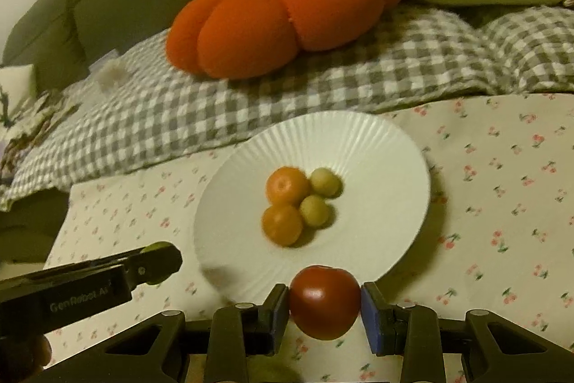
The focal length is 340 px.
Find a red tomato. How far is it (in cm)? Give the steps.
Location: (323, 300)
Edges: (320, 339), (328, 266)
Size in pixels = √((328 − 320)² + (339 − 266)²) = 73 px
Real size ≈ 3.1 cm
Distance from the camera = focal length × real size ÷ size in pixels = 340 × 3.1 ÷ 73 = 14.4 cm
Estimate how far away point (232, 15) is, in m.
0.34
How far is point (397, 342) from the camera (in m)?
0.09
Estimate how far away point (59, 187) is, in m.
0.50
